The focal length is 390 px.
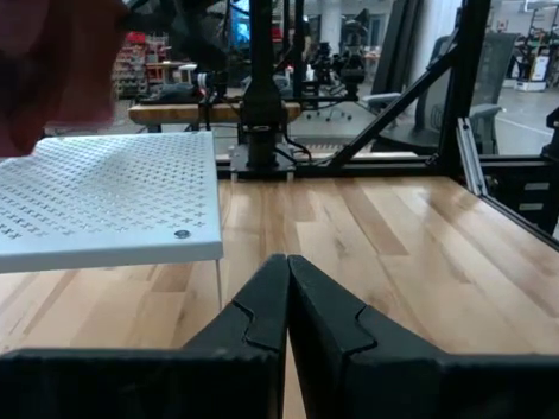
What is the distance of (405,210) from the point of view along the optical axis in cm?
59.8

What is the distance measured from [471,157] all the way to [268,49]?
1.327 ft

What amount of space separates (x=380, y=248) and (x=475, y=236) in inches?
5.50

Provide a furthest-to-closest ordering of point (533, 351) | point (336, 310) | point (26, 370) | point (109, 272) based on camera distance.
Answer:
1. point (109, 272)
2. point (533, 351)
3. point (336, 310)
4. point (26, 370)

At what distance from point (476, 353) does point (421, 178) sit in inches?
18.28

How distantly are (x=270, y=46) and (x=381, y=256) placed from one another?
401 millimetres

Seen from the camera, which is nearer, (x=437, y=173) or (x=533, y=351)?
(x=533, y=351)

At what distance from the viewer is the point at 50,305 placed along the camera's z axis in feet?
1.215

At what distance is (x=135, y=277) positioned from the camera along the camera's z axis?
41.6cm

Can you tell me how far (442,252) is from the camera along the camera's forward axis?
0.482m

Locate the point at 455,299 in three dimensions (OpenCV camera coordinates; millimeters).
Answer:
(174, 90, 393)

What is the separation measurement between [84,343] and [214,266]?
0.159m

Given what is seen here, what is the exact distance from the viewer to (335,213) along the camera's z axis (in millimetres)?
583

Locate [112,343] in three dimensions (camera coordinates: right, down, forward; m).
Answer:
(-0.147, 0.118, 0.325)

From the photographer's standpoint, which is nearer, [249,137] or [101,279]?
[101,279]

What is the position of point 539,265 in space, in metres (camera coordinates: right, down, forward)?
(0.298, 0.064, 0.460)

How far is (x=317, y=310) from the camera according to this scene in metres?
0.075

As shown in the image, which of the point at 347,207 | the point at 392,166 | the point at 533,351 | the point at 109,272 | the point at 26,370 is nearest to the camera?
the point at 26,370

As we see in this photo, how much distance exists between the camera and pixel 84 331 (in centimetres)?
33.8

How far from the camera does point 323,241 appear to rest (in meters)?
0.498

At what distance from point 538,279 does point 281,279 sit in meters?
0.444

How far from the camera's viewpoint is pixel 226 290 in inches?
15.58

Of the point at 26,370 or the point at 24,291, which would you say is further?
the point at 24,291
